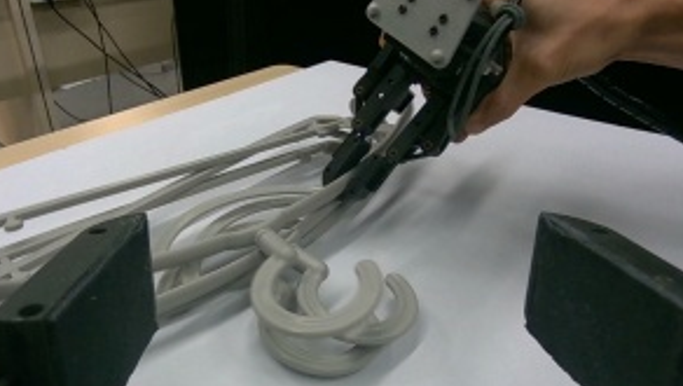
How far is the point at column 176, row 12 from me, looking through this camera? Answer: about 147 centimeters
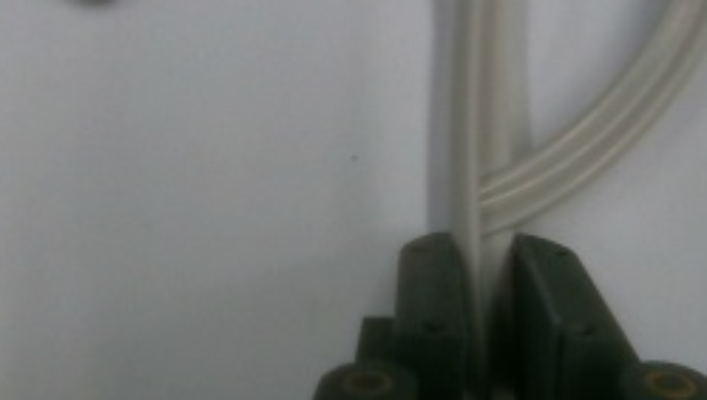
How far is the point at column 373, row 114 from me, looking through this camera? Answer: about 11 centimeters
